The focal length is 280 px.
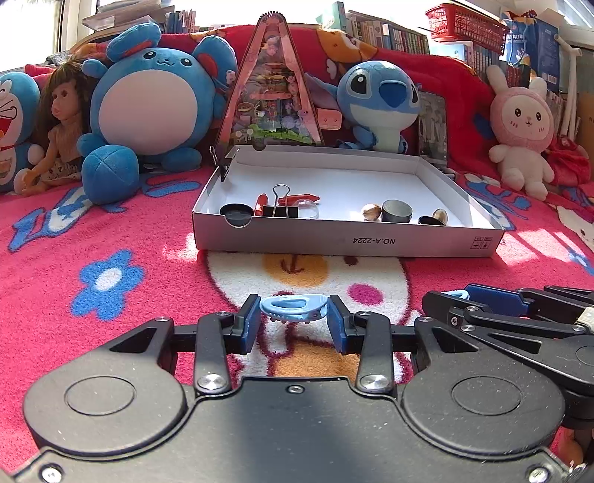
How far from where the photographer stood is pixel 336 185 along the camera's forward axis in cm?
36.2

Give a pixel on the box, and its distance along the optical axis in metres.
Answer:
(345, 242), 0.225 metres

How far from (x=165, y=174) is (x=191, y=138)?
0.066 meters

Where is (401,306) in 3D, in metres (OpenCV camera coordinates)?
(0.078, 0.053, 0.187)

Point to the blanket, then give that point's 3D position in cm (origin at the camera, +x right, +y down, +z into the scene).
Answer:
[111, 230], at (-18.7, -0.3, 23.9)

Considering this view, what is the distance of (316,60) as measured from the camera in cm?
44.6

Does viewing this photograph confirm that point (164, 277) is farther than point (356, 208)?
No

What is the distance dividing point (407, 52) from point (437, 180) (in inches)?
14.21

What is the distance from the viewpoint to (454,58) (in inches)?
17.48

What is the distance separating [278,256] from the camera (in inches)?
8.95

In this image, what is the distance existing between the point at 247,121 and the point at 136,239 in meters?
0.264

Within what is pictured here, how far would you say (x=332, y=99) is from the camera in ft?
1.402

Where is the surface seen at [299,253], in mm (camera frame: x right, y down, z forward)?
(4, 16, 230)

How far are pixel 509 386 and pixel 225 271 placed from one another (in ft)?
0.638

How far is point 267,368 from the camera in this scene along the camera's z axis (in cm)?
14.1

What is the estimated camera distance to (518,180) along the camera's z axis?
0.424 metres

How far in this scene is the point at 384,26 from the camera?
1.516 ft

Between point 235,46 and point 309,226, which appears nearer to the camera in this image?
point 309,226

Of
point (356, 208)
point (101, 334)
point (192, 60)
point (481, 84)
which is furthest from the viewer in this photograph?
point (481, 84)
